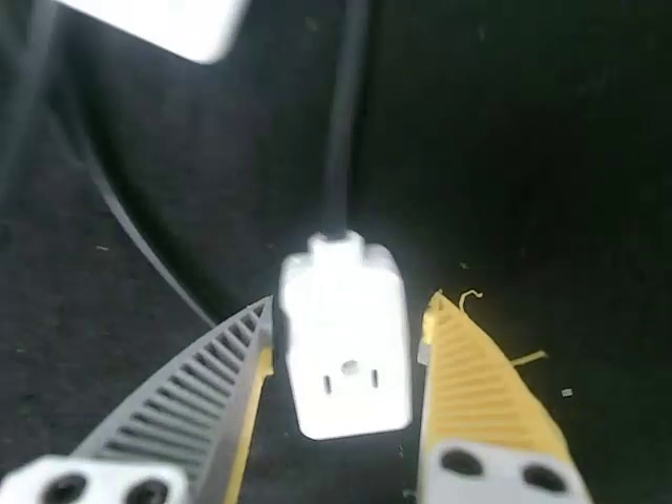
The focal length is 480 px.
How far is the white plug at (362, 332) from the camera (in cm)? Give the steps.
True size ≈ 2.7 cm
Edge pixels: (288, 341), (407, 327)
Size in the image = √((407 - 288)² + (341 - 327)²) = 120 px
Depth = focal length · true size / size in the image = 480 · 2.7 / 120 = 10.8 cm
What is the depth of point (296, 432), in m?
0.153
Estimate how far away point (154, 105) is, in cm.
10.4
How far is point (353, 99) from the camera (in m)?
0.106
